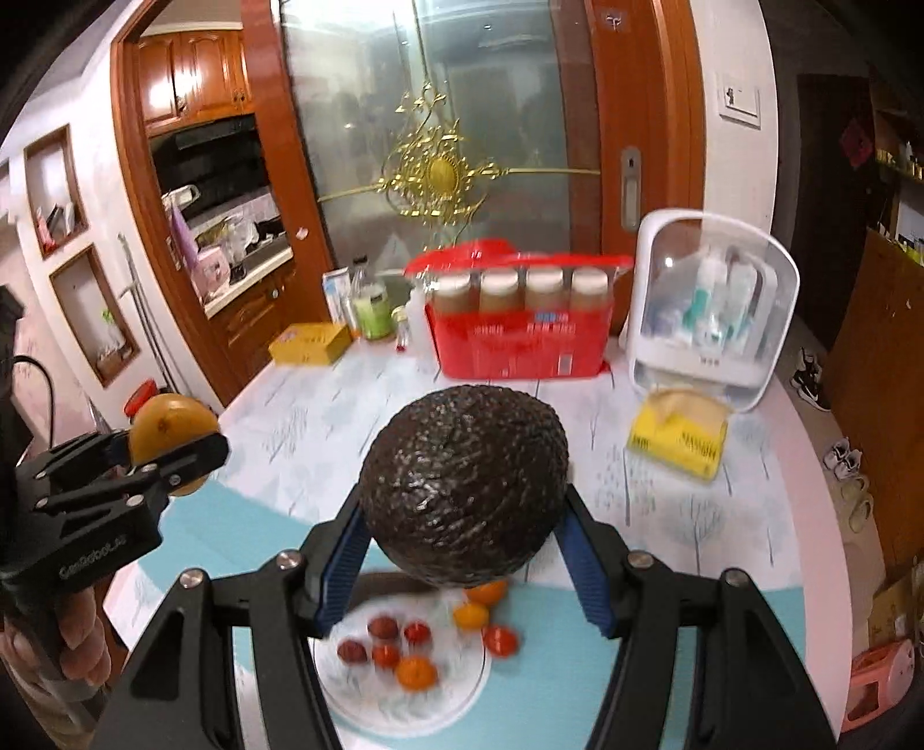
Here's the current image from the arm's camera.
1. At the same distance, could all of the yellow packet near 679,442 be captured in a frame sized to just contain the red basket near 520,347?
yes
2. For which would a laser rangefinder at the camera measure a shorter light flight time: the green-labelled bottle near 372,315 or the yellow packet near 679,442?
the yellow packet
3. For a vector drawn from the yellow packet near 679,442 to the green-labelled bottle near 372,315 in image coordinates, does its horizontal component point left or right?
left
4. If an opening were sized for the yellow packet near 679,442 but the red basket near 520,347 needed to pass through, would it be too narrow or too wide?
too narrow
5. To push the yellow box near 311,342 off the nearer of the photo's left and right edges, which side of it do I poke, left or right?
right
